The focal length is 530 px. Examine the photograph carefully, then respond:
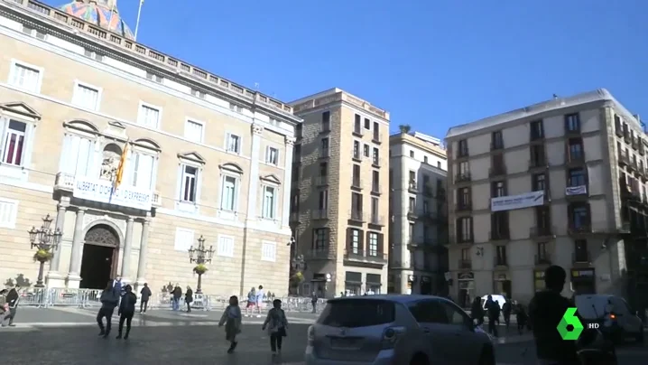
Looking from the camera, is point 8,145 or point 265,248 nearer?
point 8,145

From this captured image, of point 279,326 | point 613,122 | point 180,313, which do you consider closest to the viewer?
point 279,326

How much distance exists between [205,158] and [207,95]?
4.53 meters

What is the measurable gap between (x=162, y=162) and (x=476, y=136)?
108ft

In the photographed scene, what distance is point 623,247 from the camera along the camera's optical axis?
4297 centimetres

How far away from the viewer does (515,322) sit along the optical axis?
113ft

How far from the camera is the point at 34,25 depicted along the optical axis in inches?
1120

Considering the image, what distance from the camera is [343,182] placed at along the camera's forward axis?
48625 millimetres

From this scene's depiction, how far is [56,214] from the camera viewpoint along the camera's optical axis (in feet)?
93.5

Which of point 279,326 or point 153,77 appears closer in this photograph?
point 279,326

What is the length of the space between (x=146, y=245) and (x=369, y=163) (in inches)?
1016

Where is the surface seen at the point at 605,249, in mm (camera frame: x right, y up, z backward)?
(22838, -5462, -42906)

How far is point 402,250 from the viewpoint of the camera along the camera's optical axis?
55.0m

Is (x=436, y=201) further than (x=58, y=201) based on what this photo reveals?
Yes

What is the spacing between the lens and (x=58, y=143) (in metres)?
29.1

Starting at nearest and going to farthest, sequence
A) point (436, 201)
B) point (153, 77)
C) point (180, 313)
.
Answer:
point (180, 313), point (153, 77), point (436, 201)

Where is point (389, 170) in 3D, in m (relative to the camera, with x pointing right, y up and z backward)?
(7.02, 1.31, -56.66)

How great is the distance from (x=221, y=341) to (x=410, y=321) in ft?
30.8

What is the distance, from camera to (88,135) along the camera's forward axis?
30266 mm

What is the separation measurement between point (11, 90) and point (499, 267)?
40.6m

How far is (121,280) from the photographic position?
29984 mm

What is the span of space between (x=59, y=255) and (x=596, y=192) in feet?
134

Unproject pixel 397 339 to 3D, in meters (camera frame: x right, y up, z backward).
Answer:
(1.00, -2.13, -7.18)
